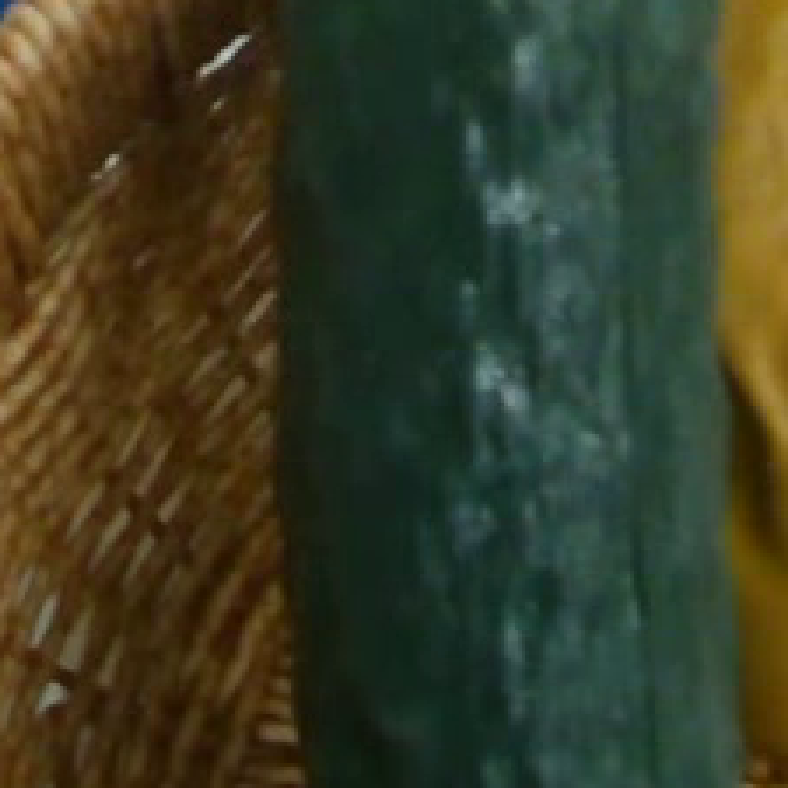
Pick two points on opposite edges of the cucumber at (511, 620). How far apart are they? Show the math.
Actual span ≈ 3.6 cm
Edge pixels: (295, 626), (733, 614)
Apparent span = √((733 - 295)² + (626 - 614)²) = 438 px
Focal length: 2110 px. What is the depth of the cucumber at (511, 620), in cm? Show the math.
Depth = focal length · actual span / apparent span = 2110 · 3.6 / 438 = 17.3 cm
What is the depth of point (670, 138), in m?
0.172
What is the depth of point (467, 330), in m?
0.169
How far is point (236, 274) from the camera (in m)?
0.233
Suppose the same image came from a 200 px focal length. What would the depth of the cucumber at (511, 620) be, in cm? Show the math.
Depth = focal length · actual span / apparent span = 200 · 3.6 / 438 = 1.6 cm
